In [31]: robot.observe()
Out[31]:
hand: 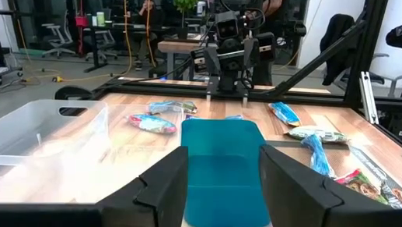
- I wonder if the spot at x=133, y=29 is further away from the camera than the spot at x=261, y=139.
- Yep
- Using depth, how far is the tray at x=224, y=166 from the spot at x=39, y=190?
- 0.267 meters
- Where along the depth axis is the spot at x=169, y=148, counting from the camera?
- 0.477 meters
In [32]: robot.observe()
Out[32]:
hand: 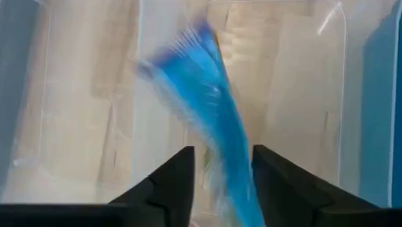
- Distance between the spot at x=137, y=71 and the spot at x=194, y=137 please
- 0.076 meters
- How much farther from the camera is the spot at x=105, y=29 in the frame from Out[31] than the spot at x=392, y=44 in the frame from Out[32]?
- 3.447 meters
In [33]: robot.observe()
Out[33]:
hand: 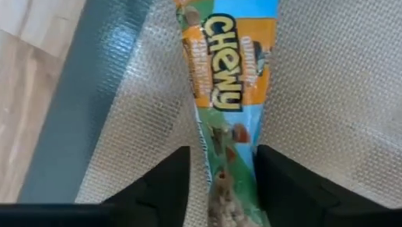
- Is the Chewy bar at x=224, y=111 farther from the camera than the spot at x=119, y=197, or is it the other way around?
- The Chewy bar at x=224, y=111
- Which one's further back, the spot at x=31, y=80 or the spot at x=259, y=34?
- The spot at x=31, y=80
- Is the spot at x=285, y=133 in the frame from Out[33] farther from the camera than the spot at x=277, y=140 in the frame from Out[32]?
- Nope
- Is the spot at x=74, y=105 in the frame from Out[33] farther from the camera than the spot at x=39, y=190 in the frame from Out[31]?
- Nope
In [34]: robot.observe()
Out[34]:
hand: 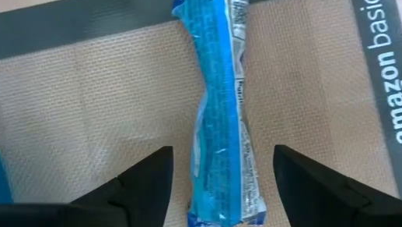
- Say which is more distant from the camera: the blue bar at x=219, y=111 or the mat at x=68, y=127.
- The mat
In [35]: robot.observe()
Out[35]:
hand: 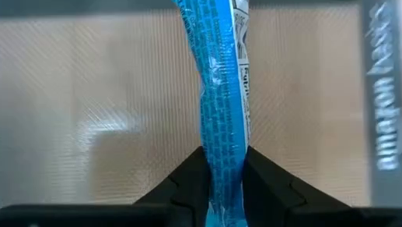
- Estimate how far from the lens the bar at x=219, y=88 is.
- 0.089 meters
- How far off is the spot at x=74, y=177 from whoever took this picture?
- 0.137 meters
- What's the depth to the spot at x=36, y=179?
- 0.135 meters
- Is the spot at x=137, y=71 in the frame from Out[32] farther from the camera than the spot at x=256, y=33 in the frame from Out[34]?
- Yep
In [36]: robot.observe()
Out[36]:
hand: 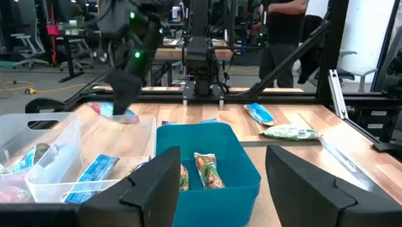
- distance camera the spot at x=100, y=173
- 0.375 meters
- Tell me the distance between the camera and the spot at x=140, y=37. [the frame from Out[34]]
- 0.145 meters
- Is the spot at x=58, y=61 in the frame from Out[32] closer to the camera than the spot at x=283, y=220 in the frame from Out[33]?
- Nope
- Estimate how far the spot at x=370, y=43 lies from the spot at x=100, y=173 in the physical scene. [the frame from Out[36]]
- 3.349 meters
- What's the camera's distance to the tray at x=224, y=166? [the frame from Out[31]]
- 0.430 meters
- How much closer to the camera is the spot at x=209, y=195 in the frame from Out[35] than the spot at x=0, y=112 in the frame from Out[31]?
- 2.218 meters
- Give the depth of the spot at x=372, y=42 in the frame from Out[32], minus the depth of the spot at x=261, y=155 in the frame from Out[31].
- 0.088 meters
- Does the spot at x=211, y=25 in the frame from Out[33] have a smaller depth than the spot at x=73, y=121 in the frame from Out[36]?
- Yep
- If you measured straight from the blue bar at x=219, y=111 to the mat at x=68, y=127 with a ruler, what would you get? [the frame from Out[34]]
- 0.091 meters
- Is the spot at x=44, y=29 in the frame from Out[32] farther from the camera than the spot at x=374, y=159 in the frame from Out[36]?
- Nope
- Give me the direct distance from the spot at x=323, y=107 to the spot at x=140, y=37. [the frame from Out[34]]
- 0.113 meters
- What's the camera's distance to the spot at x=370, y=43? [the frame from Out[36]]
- 2.839 meters
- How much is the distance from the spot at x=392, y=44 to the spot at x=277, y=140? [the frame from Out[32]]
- 0.112 meters
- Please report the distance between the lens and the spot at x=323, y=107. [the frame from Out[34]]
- 0.144 meters
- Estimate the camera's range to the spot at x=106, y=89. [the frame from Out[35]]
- 0.136 meters
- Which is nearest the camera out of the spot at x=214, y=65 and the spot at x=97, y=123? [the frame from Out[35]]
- The spot at x=214, y=65
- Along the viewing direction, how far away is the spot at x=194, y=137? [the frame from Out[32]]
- 0.213 meters
